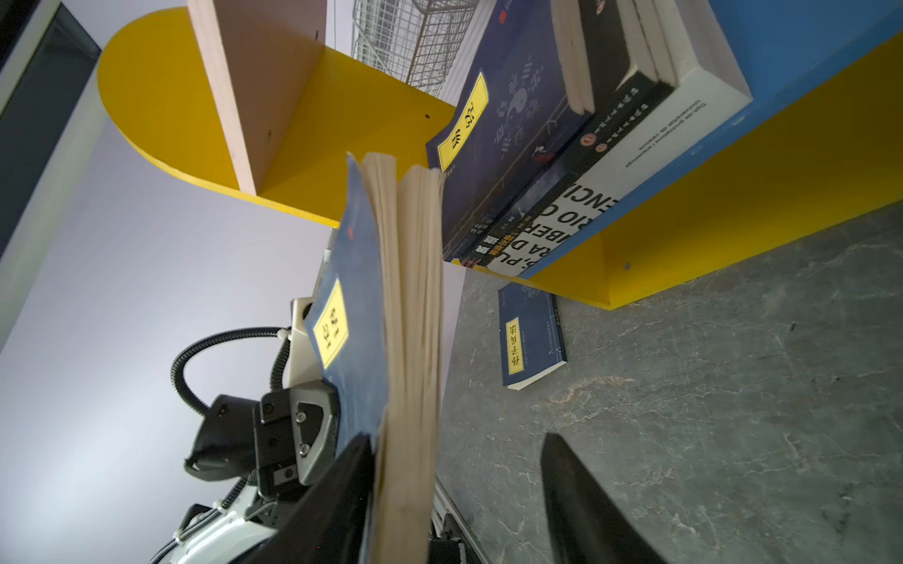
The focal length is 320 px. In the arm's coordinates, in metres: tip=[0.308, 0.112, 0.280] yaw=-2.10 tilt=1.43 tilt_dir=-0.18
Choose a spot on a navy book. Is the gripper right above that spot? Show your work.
Navy book: pixel (531, 339)
Spot straight below the gripper: (901, 501)
Offset right in the image ≈ -0.275 m
Offset up in the image ≈ 0.242 m
Image right, in the arm's axes = (cos(yaw), sin(yaw)) = (cos(-2.10), sin(-2.10)) = (-0.505, -0.863)
Image up, in the arm's axes = (-sin(yaw), cos(yaw)) = (0.863, -0.505)
Move = offset right * image right + offset up * image up = -0.275 * (-0.505, -0.863) + 0.242 * (0.863, -0.505) = (0.348, 0.115) m
Target = tip + move = (0.308, 0.112) + (0.348, 0.115) = (0.656, 0.227) m
Distance to move = sqrt(0.348^2 + 0.115^2) = 0.367 m
Lined up (within 0.02 m)? 0.367 >= 0.02, so no
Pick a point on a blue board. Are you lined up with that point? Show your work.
Blue board: pixel (795, 42)
Spot straight below the gripper: (901, 501)
Offset right in the image ≈ 0.119 m (measured parallel to the ground, though from here the point appears left of the landing spot)
Offset up in the image ≈ 0.149 m
Image right, in the arm's axes = (cos(yaw), sin(yaw)) = (cos(-2.10), sin(-2.10)) = (-0.505, -0.863)
Image up, in the arm's axes = (-sin(yaw), cos(yaw)) = (0.863, -0.505)
Move = offset right * image right + offset up * image up = 0.119 * (-0.505, -0.863) + 0.149 * (0.863, -0.505) = (0.068, -0.178) m
Target = tip + move = (0.308, 0.112) + (0.068, -0.178) = (0.376, -0.066) m
Distance to move = sqrt(0.068^2 + (-0.178)^2) = 0.191 m
Lined up (within 0.02 m)? 0.191 >= 0.02, so no
